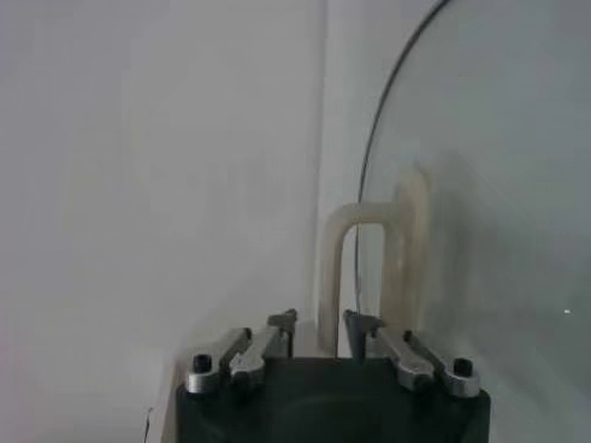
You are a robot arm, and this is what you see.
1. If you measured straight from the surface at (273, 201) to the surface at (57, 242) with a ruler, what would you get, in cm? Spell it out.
Twenty-six centimetres.
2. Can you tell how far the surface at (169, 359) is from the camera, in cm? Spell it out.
Fifty-four centimetres.
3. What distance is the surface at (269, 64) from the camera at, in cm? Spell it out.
Forty-four centimetres.
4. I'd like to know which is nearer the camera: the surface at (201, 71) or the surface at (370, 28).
The surface at (370, 28).
